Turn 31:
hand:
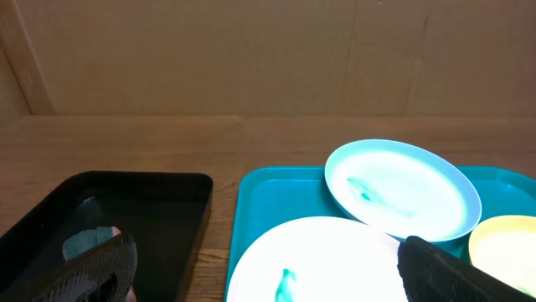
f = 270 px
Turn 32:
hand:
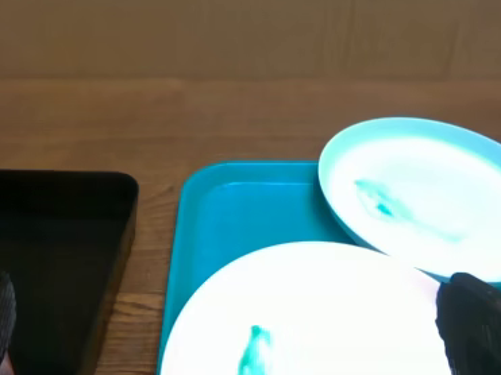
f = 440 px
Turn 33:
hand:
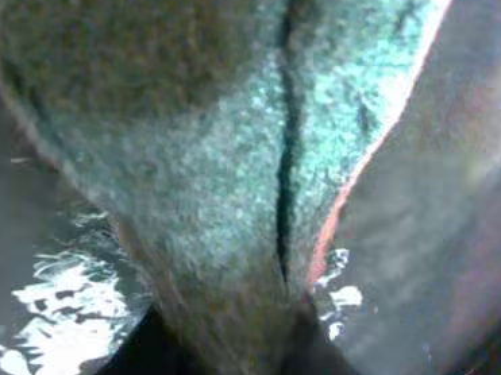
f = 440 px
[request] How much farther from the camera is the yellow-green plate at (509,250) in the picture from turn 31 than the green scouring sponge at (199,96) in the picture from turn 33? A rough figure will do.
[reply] 23 cm.
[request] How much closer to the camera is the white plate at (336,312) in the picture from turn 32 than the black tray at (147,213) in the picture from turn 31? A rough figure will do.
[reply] 6 cm.
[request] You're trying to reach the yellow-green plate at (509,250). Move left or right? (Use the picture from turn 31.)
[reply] Right.
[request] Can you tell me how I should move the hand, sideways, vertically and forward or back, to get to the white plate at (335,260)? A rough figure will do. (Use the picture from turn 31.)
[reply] 7 cm right, then 15 cm down, then 13 cm forward.
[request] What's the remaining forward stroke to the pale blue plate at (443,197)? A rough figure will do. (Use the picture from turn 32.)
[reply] 24 cm.
